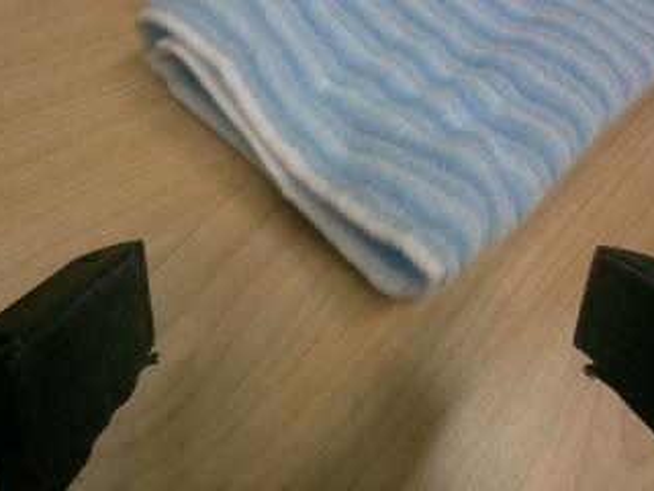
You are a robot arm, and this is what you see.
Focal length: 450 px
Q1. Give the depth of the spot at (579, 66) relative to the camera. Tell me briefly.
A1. Looks like 0.159 m.

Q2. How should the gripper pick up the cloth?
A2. Pinch the near folded corner gently

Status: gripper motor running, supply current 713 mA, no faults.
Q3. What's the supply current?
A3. The supply current is 713 mA.

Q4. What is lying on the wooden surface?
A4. A folded blue striped towel

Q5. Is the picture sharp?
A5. No, it's somewhat soft and grainy, especially toward the back.

